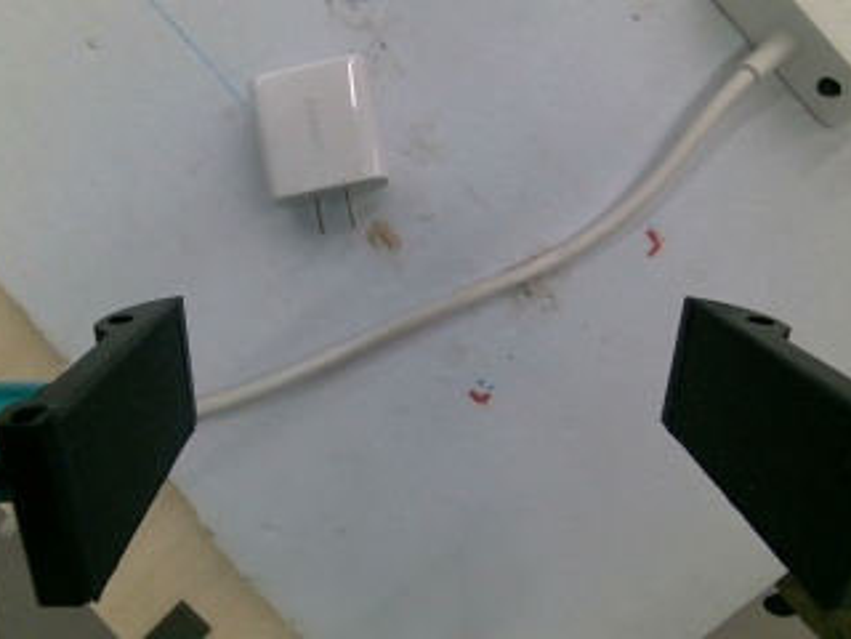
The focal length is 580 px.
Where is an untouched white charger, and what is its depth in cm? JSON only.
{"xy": [312, 99], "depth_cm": 22.0}
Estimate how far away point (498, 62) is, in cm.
24.1
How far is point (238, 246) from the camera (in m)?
0.25
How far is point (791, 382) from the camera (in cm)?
7.6
